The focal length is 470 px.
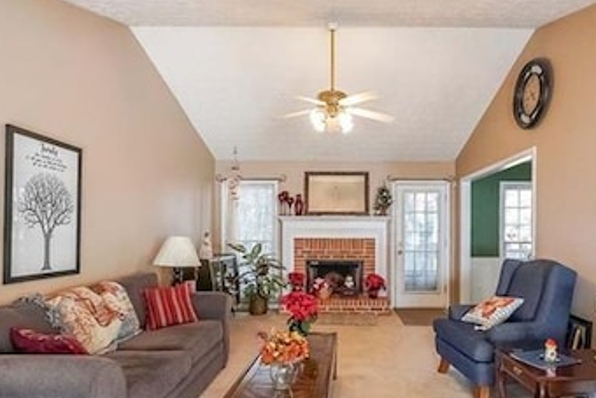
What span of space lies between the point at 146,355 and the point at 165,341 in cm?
33

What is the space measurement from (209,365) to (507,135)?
12.9 ft

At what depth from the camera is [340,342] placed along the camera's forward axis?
17.0ft

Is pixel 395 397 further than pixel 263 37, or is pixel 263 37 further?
pixel 263 37

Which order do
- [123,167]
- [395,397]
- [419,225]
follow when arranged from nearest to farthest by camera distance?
[395,397], [123,167], [419,225]

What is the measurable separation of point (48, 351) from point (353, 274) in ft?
18.0

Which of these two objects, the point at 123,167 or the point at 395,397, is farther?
the point at 123,167

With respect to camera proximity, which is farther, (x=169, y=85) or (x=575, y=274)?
(x=169, y=85)

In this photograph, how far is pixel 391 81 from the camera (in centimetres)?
557

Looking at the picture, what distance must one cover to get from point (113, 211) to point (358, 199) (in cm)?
412

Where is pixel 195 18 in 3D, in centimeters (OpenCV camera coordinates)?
(-80, -143, 408)

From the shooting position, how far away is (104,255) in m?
4.21

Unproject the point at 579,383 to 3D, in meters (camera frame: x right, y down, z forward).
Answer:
(1.52, 0.99, 2.31)

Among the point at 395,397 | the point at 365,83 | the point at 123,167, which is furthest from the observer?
the point at 365,83

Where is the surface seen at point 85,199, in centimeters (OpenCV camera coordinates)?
(-169, 3, 399)

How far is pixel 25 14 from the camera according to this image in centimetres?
340

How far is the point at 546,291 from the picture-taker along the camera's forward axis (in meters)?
3.37

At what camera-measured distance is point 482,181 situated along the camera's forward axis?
24.4 ft

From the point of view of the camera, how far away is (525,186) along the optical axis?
24.1 ft

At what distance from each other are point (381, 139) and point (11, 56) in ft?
15.5

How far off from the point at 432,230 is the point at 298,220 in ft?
7.13

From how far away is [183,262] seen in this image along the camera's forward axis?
16.2 ft

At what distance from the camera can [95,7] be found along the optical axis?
3.95 m
